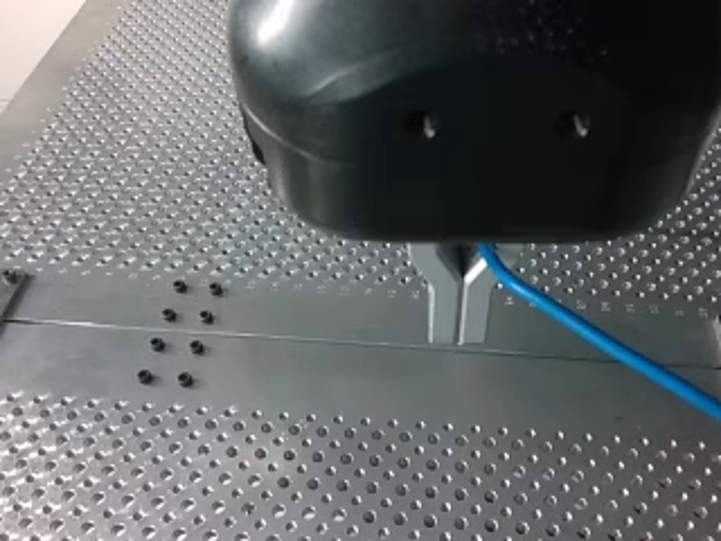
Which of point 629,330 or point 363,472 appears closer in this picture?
point 363,472

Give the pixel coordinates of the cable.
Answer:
(652, 370)

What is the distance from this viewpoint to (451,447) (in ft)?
1.565

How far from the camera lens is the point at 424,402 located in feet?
1.650

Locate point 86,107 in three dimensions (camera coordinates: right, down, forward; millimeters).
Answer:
(-292, -174, 765)

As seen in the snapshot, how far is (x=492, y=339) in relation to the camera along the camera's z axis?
0.540 meters

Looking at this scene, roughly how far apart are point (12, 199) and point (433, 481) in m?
0.475

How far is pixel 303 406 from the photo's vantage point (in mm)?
505

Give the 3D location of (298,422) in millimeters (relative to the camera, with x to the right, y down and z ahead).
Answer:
(-45, 110, 496)

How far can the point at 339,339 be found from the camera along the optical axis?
54.5 centimetres

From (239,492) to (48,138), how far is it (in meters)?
0.453

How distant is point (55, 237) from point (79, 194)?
5.7cm

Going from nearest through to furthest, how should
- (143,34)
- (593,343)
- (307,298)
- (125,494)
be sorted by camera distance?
(125,494)
(593,343)
(307,298)
(143,34)

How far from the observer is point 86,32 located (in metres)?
0.868

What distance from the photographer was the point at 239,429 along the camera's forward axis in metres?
0.498

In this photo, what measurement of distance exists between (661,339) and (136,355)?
0.414 metres

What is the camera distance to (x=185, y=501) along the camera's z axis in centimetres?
46.0

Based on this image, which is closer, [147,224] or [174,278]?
[174,278]
